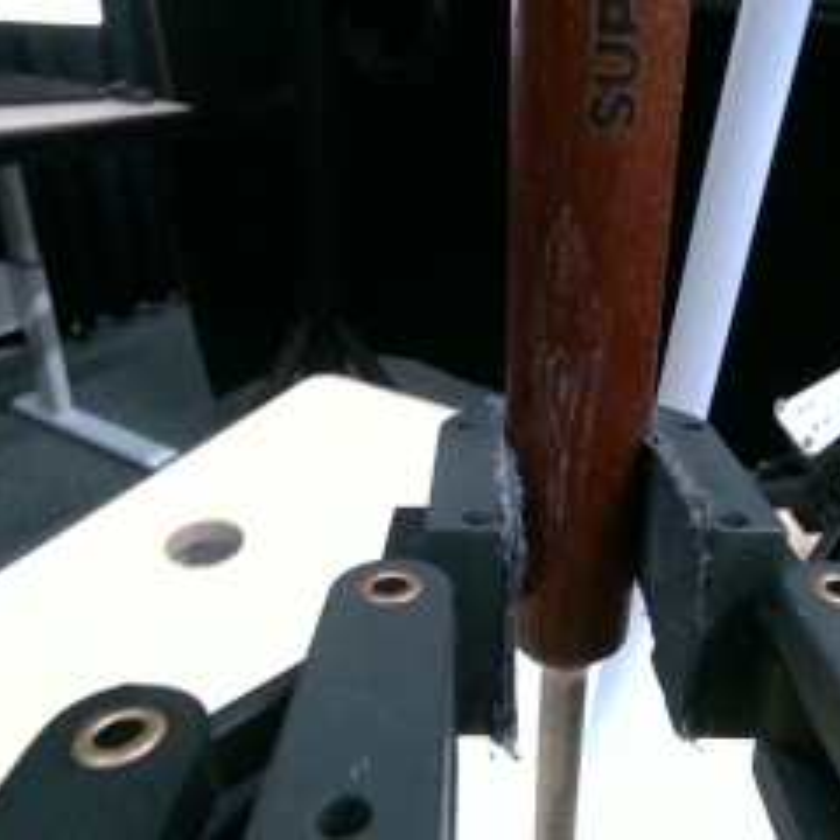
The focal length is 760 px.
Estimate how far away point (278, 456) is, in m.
0.603
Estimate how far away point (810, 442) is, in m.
0.451
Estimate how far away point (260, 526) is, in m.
0.527
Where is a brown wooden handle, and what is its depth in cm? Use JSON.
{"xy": [600, 47], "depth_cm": 7.7}
